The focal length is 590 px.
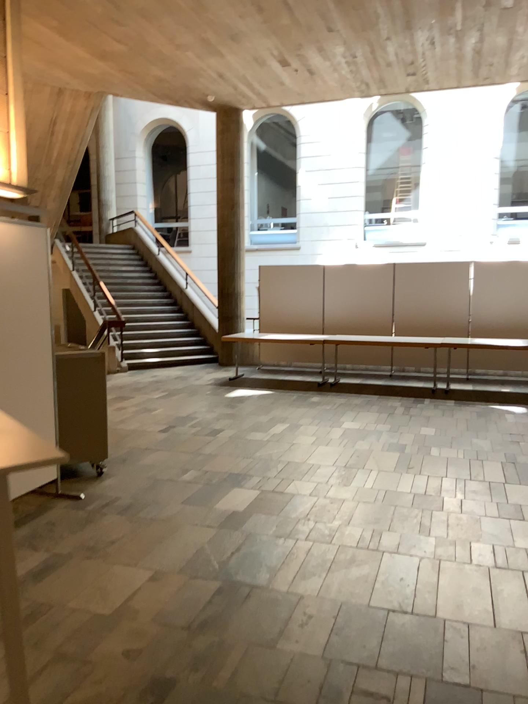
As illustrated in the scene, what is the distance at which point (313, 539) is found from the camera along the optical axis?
138 inches

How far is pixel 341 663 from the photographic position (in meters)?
2.36

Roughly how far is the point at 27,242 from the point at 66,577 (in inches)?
83.0

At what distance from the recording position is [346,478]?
453 cm

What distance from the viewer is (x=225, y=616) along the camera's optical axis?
269cm

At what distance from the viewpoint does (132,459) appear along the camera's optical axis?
4.89 metres

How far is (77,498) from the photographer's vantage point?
4.15 meters

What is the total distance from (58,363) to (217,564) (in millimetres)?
1941

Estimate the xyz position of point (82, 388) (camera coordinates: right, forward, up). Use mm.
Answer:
(-1372, 4457, -331)

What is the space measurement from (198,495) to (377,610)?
177cm

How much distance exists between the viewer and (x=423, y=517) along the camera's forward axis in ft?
12.6

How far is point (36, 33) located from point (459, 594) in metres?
4.43

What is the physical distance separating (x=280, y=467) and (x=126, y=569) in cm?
186

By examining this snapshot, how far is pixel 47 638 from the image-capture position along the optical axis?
2533 mm

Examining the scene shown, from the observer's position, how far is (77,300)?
4.36 m

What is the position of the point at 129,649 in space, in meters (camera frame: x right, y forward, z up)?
(-0.56, 2.44, -1.27)

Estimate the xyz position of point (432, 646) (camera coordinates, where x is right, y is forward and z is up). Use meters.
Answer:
(0.71, 2.46, -1.27)
